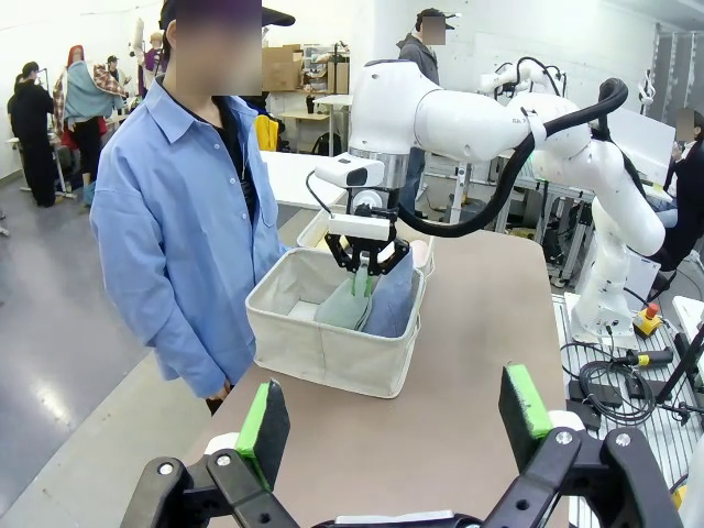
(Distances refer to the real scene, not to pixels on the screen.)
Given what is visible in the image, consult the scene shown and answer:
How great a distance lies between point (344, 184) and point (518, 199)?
10.167 feet

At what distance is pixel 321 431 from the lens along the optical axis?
1.995 feet

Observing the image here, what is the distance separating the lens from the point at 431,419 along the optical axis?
0.633 meters

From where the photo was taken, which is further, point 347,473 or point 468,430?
point 468,430

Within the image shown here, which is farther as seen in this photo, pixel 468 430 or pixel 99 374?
pixel 99 374

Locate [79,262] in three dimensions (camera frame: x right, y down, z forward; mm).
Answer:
(-2140, -52, 2645)

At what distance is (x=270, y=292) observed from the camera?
0.752 m

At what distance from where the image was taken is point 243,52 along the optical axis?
56.8 cm

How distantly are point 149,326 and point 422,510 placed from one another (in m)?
0.610

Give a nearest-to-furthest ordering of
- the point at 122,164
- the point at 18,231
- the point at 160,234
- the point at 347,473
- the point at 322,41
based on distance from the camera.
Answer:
the point at 347,473 → the point at 122,164 → the point at 160,234 → the point at 18,231 → the point at 322,41

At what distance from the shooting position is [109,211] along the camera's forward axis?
603 millimetres

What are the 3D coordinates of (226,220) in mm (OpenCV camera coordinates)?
(-252, -98, 776)

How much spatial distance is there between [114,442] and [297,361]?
1.326m

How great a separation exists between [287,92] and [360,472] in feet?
12.791

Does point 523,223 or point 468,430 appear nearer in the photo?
point 468,430

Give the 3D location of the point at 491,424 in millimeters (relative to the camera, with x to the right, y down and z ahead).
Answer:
(241, 267, 621)

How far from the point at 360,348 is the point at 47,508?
1569 mm

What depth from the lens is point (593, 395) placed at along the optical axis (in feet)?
2.646

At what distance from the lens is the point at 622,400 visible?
792 mm

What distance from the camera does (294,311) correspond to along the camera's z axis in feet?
2.788

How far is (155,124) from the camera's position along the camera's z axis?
631mm

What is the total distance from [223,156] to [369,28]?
3590mm

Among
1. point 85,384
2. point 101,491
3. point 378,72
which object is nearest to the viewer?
point 378,72
